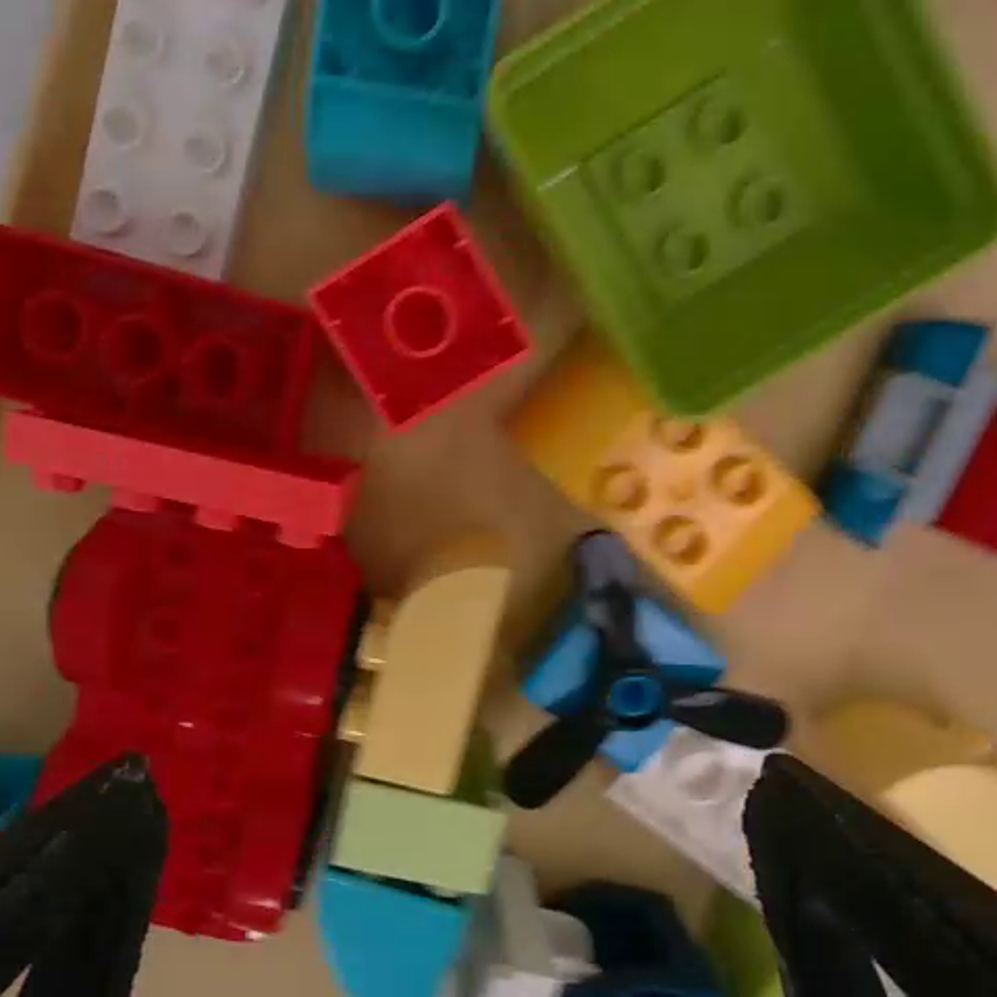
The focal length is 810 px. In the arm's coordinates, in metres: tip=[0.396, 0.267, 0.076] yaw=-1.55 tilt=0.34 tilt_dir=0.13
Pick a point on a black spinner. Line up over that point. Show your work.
Black spinner: at (624, 694)
Going straight down, the gripper lands at: (462, 641)
Gap right in the picture ≈ 0.034 m
Gap up in the picture ≈ -0.014 m
Picture right, in the arm's axes = (cos(yaw), sin(yaw)) = (cos(-1.55), sin(-1.55)) = (0.021, -1.000)
Picture up, in the arm's axes = (-sin(yaw), cos(yaw)) = (1.000, 0.021)
Move = gap right × picture right + gap up × picture up = 0.034 × (0.021, -1.000) + (-0.014) × (1.000, 0.021) = (-0.013, -0.034) m
Goal = tip + move = (0.396, 0.267) + (-0.013, -0.034) = (0.383, 0.233) m
Length of the move = √((-0.013)² + (-0.034)²) = 0.036 m
Lined up already (within 0.02 m)? 0.036 ≥ 0.02, so no
